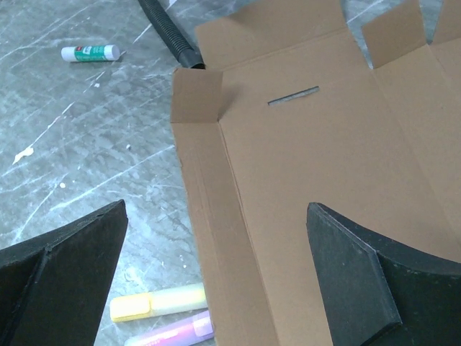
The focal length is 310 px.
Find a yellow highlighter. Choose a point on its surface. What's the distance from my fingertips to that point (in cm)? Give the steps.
Where the fingertips would meet: pixel (216, 210), depth ≈ 14.9 cm
Yellow highlighter: pixel (178, 299), depth ≈ 30.1 cm
Ahead = object depth - fingertip depth = 30.1 - 14.9 = 15.2 cm
Right of the fingertips ≈ -4.2 cm
Down from the fingertips ≈ 10.5 cm
Distance = √(ahead² + right² + down²) = √(15.2² + (-4.2)² + 10.5²) = 18.9 cm
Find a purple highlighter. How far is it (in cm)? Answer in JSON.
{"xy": [187, 331], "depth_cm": 28.8}
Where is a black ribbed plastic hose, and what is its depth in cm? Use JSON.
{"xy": [187, 57], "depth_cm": 38.1}
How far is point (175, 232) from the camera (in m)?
0.335
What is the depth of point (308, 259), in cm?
30.0
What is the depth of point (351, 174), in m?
0.317
